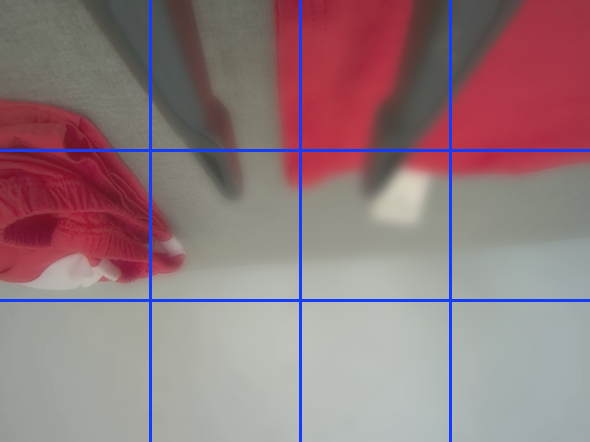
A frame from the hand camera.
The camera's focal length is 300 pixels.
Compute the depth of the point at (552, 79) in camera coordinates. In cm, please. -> Close to 14.2 centimeters.
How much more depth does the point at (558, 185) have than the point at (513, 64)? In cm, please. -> 6.5 centimeters behind.
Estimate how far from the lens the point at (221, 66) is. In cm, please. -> That's 12.3 centimeters.
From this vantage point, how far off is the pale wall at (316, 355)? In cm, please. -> 42.2 centimeters from the camera.
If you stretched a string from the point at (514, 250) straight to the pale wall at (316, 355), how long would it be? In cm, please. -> Roughly 35.5 centimeters.
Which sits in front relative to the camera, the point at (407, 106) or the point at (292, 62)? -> The point at (407, 106), it seems.
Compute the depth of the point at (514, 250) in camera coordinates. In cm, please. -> It's about 48.4 centimeters away.
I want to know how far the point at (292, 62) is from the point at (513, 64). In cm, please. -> approx 10.6 centimeters
